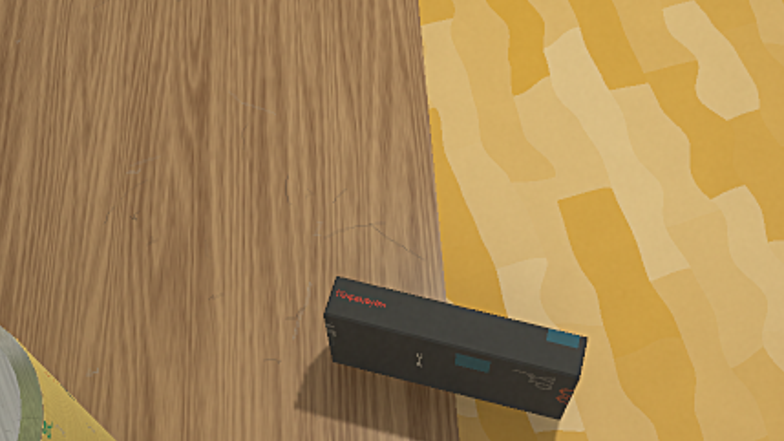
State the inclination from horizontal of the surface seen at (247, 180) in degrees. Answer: Approximately 0 deg.
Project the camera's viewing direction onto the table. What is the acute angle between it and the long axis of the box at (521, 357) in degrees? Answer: Approximately 73 deg.
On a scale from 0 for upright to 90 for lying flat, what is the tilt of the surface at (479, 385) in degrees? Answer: Approximately 0 deg.
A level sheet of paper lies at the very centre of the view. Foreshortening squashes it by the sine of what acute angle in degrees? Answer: Approximately 61 deg.
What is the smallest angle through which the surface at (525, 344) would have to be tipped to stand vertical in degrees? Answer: Approximately 90 deg.
